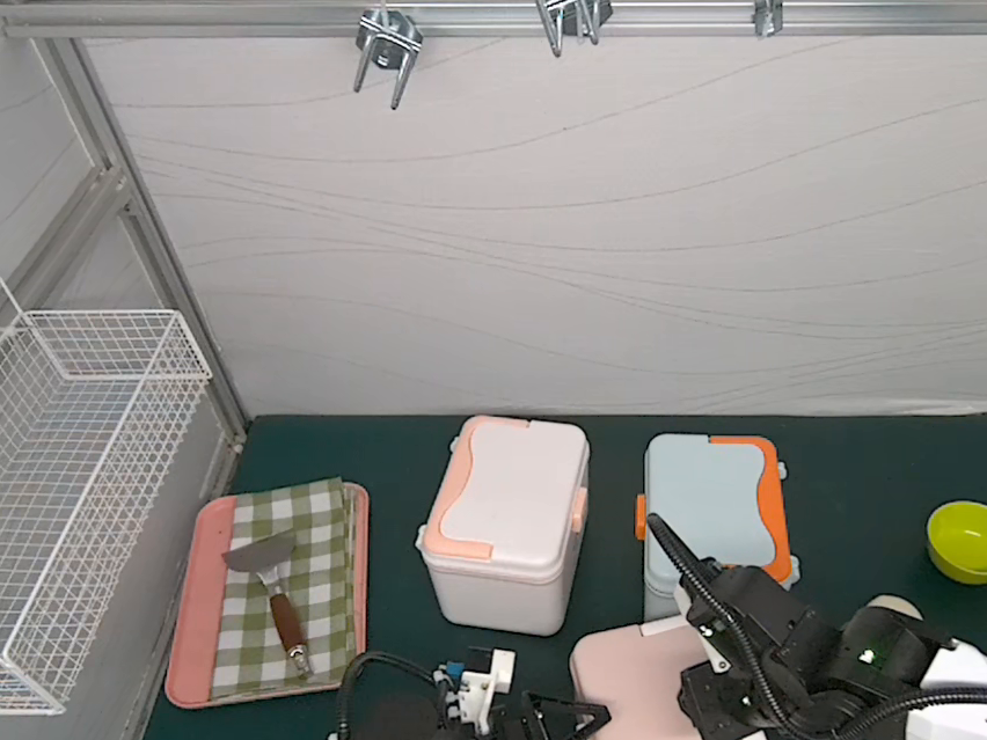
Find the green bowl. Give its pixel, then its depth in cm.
(971, 542), 108.3 cm
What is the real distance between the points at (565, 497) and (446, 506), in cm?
13.3
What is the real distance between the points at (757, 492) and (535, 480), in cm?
25.1
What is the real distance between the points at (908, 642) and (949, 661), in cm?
2.8
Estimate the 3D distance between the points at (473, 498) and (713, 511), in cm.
26.9
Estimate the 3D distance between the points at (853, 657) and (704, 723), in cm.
18.8
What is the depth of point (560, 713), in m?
0.738
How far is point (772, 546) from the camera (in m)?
0.907
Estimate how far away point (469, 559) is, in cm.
91.3
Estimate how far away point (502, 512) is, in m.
0.935
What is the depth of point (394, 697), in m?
0.663
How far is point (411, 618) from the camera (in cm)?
102.0
